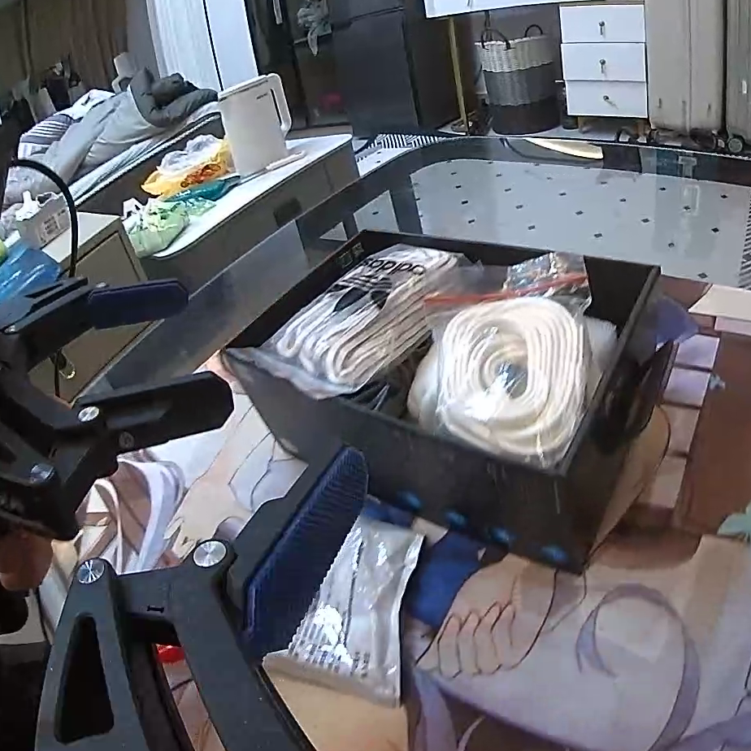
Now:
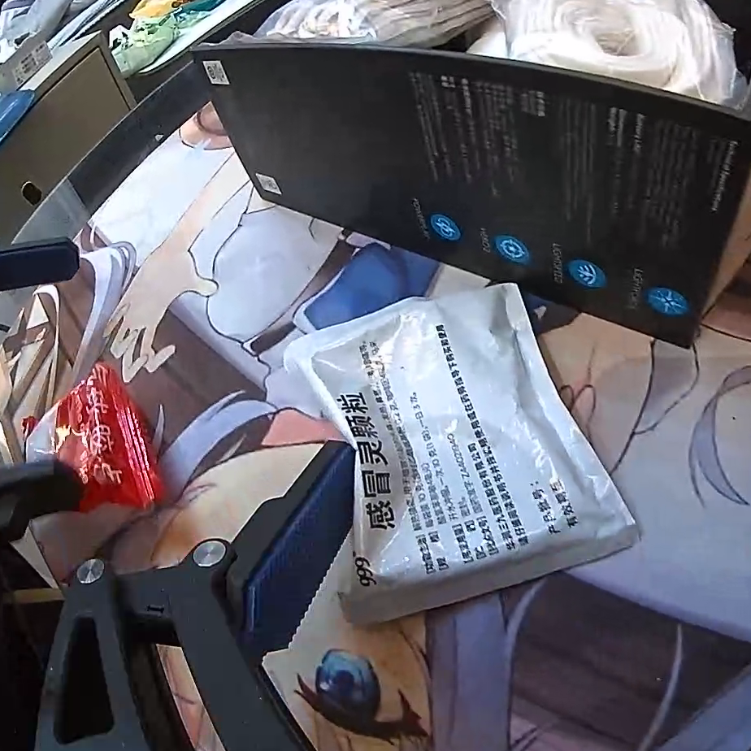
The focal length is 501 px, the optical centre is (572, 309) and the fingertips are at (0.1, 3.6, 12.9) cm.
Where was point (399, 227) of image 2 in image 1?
[383, 494]
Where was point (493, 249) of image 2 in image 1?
[445, 515]
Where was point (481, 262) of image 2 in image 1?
[440, 520]
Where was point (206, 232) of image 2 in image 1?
[241, 470]
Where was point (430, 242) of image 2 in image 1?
[404, 505]
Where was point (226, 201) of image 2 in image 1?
[255, 446]
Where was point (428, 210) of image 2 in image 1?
[400, 488]
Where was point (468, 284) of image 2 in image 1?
[431, 535]
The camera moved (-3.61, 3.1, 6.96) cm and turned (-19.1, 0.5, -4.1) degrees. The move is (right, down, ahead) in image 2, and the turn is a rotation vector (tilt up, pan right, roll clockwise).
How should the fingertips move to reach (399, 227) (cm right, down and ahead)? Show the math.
In image 1: (383, 494)
Lens distortion: too large to triangulate
Estimated depth ≈ 14.8 cm
Right of the camera ≈ -5.4 cm
Down from the camera ≈ -2.6 cm
Offset = (right, down, depth) − fingertips = (-5.4, -2.6, 14.8) − (0.1, 3.6, 12.9) = (-5.5, -6.2, 1.9) cm
Between the fingers? no
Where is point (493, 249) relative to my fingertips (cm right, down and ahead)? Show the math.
In image 1: (445, 515)
Lens distortion: too large to triangulate
Estimated depth ≈ 13.6 cm
Right of the camera = (x − centre x) × depth ÷ focal length = (493 − 572) × 13.6 ÷ 501 = -2.1 cm
Down from the camera = (y − centre y) × depth ÷ focal length = (249 − 309) × 13.6 ÷ 501 = -1.6 cm
Offset = (right, down, depth) − fingertips = (-2.1, -1.6, 13.6) − (0.1, 3.6, 12.9) = (-2.2, -5.2, 0.7) cm
Between the fingers? no
